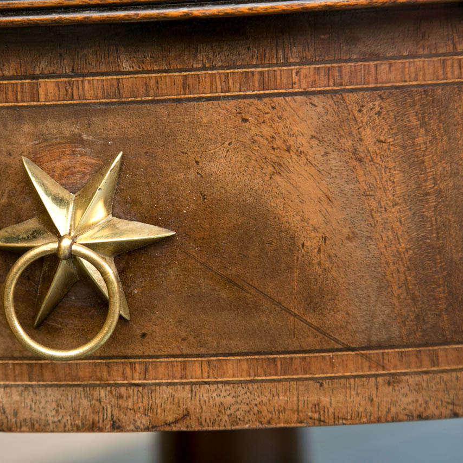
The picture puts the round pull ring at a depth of 23.6 centimetres.
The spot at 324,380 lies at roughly 26.5 centimetres from the camera.
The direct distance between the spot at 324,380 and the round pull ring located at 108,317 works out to 8.7 centimetres.
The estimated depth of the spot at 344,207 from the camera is 25.3 centimetres.
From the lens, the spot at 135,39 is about 25.0 centimetres away.
